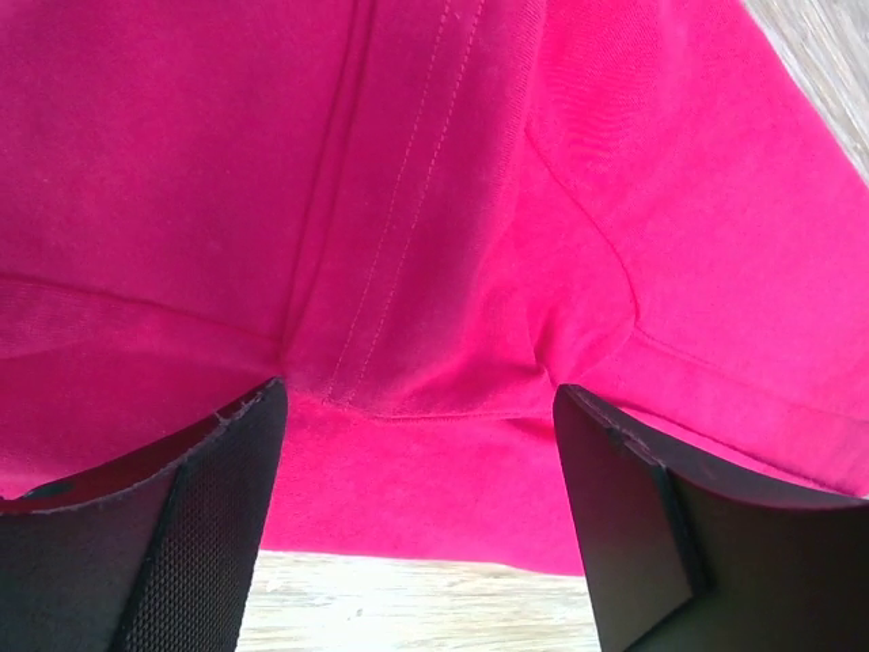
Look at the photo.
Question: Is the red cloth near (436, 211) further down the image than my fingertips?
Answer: no

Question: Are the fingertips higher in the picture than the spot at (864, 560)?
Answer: yes

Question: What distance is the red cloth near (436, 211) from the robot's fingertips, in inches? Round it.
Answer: 2 inches

